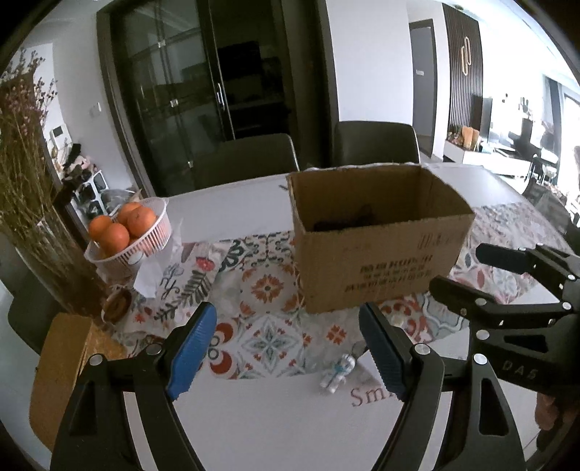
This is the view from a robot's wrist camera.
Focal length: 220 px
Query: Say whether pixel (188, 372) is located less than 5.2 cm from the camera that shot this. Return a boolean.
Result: False
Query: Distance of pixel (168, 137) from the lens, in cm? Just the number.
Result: 135.4
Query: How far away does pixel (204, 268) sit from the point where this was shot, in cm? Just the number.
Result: 35.0
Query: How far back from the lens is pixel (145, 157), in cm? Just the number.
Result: 139.7
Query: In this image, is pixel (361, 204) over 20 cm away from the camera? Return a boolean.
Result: True
